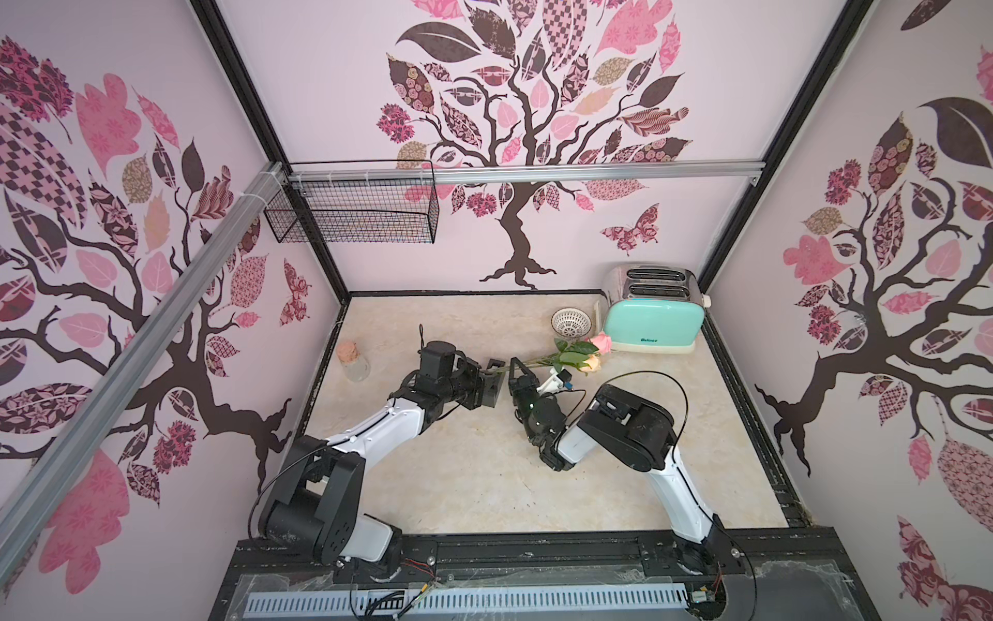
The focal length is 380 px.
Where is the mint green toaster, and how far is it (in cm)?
(643, 318), 101.6 cm
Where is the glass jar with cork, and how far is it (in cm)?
(357, 367), 98.4 cm
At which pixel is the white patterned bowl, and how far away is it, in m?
(570, 321), 1.128 m
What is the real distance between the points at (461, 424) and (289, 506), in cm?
51.9
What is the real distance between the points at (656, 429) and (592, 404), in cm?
11.1
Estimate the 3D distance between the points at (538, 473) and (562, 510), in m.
0.09
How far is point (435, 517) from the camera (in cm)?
81.3
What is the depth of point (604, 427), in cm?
58.4
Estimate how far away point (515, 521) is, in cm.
80.4
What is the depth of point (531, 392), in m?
0.85
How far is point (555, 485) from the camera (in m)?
0.85
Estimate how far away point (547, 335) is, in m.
1.13
